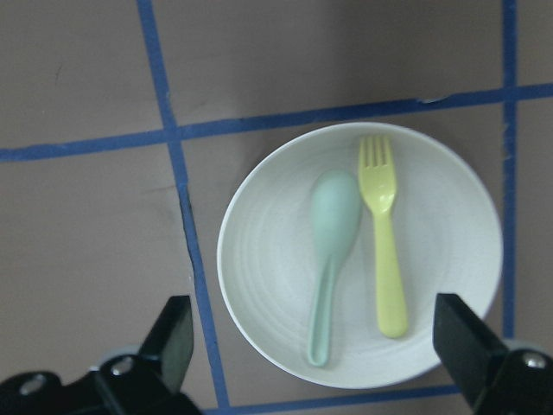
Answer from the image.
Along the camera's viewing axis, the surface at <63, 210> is 29.7 cm out.
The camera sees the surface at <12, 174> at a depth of 29.0 cm.
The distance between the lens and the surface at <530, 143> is 28.9 cm.
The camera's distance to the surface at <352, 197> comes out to 28.6 cm.
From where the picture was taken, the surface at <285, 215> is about 29.8 cm away.
